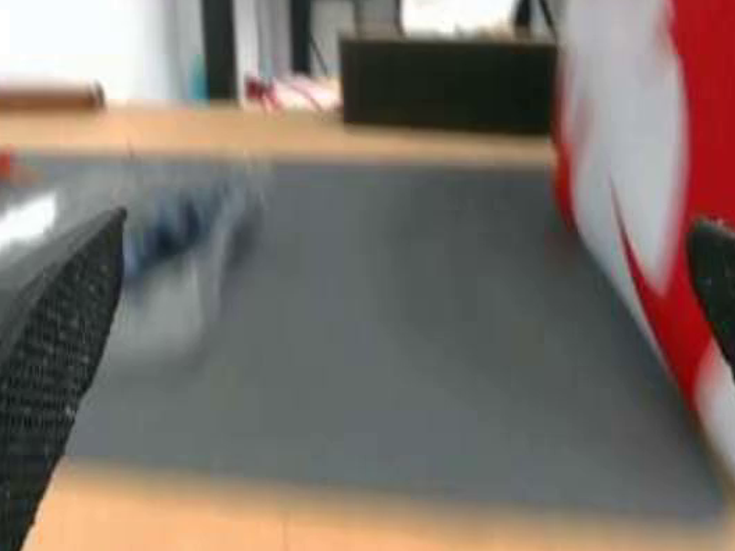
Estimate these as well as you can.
Prompt: What is the depth value of the spot at x=59, y=173?
1) 105.7 centimeters
2) 60.4 centimeters
Response: 2

Prompt: Which object lies further away from the lens, the spot at x=465, y=53 or the spot at x=163, y=390?
1) the spot at x=163, y=390
2) the spot at x=465, y=53
Response: 2

Prompt: distance camera the spot at x=519, y=283
1) 39.5 centimeters
2) 83.1 centimeters
Response: 1

Prompt: Please tell me the depth of the spot at x=433, y=82 as seen from the camera.
1) 116.7 centimeters
2) 68.8 centimeters
3) 40.6 centimeters
Response: 2

Prompt: Which is nearer in depth, the spot at x=270, y=130 or the spot at x=276, y=388?
1) the spot at x=276, y=388
2) the spot at x=270, y=130
Response: 1

Prompt: How far is the spot at x=270, y=130 from the spot at x=433, y=82?
1) 17.8 centimeters
2) 5.7 centimeters
3) 12.2 centimeters
4) 8.4 centimeters
Response: 1

Prompt: What's the 3D distance the spot at x=163, y=390 to the spot at x=276, y=388?
1) 9.9 centimeters
2) 5.1 centimeters
Response: 2

